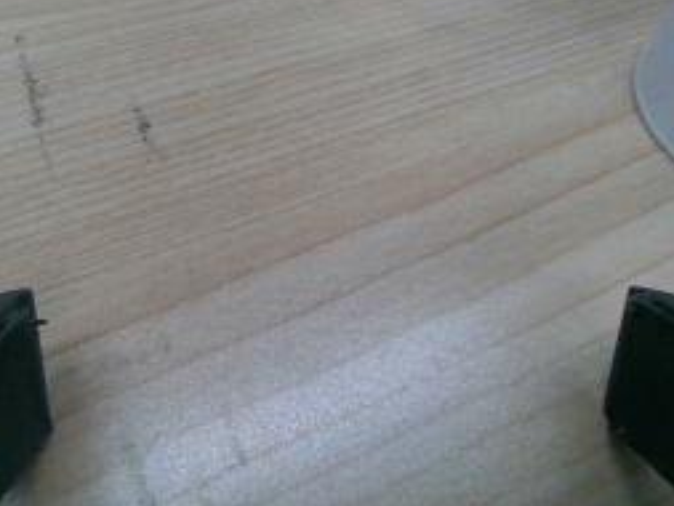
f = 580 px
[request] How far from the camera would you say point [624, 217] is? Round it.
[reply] In camera coordinates, point [624, 217] has a depth of 12 cm.
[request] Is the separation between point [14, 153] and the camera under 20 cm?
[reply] yes
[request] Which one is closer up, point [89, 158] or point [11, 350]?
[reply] When point [89, 158] and point [11, 350] are compared by distance to the camera, the closer is point [11, 350].
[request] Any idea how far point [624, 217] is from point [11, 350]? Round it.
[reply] Measured in 3D, the distance from point [624, 217] to point [11, 350] is 11 cm.
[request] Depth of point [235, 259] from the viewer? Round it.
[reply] The distance between the lens and point [235, 259] is 11 cm.
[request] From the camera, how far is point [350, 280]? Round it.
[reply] The distance from the camera to point [350, 280] comes out to 11 cm.
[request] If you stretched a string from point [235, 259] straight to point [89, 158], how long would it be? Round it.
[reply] A straight line from point [235, 259] to point [89, 158] would be 4 cm long.
